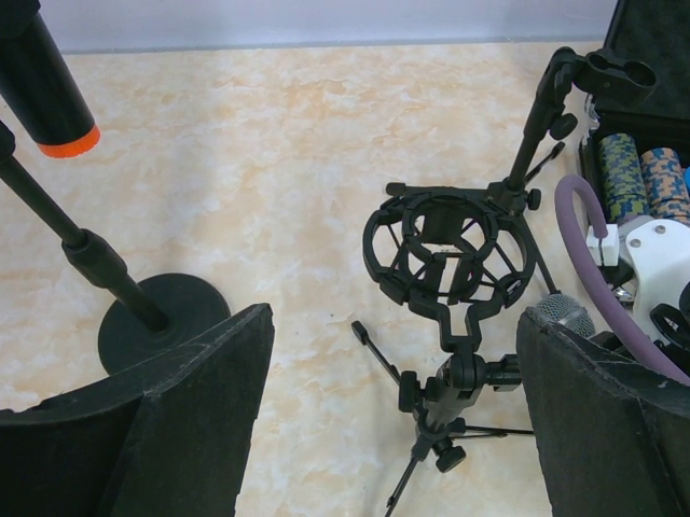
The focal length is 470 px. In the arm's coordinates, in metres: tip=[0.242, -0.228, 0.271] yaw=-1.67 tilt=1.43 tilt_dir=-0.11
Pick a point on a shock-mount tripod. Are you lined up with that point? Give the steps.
Shock-mount tripod: at (454, 209)
Going straight down, the gripper lands at: (371, 454)
Error right in the image ≈ 0.041 m
Error up in the image ≈ 0.104 m
Image right, in the arm's axes = (cos(yaw), sin(yaw)) = (cos(-1.67), sin(-1.67)) = (-0.099, -0.995)
Image up, in the arm's axes = (-sin(yaw), cos(yaw)) = (0.995, -0.099)
Move = error right × image right + error up × image up = 0.041 × (-0.099, -0.995) + 0.104 × (0.995, -0.099) = (0.099, -0.051) m
New position = tip + move = (0.242, -0.228) + (0.099, -0.051) = (0.341, -0.279) m
Distance to move = √(0.099² + (-0.051)²) = 0.111 m
Lined up (within 0.02 m)? 0.111 ≥ 0.02, so no
